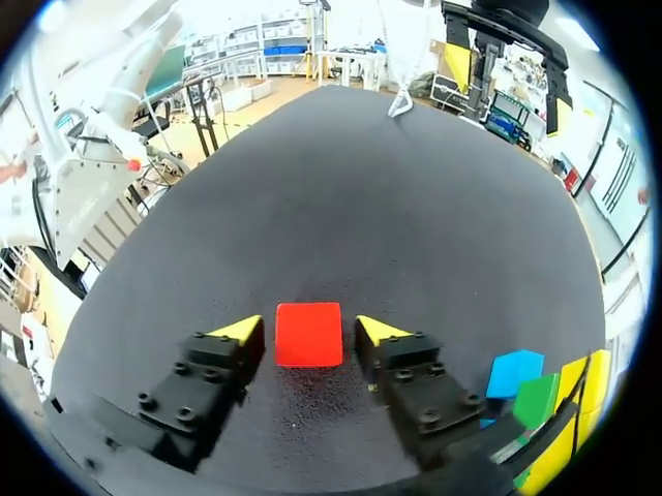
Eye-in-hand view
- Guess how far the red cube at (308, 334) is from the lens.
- Depth: 8.8 centimetres.
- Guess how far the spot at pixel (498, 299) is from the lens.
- Depth: 12.2 centimetres.
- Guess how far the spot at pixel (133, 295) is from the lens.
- Depth: 12.5 centimetres.
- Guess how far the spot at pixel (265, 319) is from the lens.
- Depth: 12.2 centimetres.
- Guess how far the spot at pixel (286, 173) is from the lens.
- Depth: 20.4 centimetres.
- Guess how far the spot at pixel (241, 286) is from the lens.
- Depth: 13.4 centimetres.
